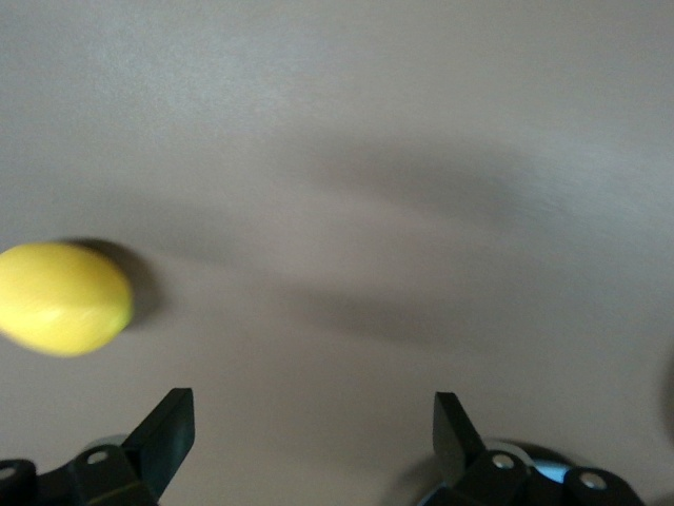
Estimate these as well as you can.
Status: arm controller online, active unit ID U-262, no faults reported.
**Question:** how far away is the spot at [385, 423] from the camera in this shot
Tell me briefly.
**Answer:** About 315 millimeters from the camera.

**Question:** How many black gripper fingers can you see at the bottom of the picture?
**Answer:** Two fingers

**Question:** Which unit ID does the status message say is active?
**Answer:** U-262

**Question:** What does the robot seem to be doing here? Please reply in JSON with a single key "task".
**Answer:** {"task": "reaching toward a yellow fruit, perhaps to pick it up"}

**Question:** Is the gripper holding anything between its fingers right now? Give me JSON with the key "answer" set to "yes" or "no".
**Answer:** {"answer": "no"}

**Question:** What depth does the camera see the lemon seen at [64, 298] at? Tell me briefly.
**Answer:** I'd estimate 224 millimeters.

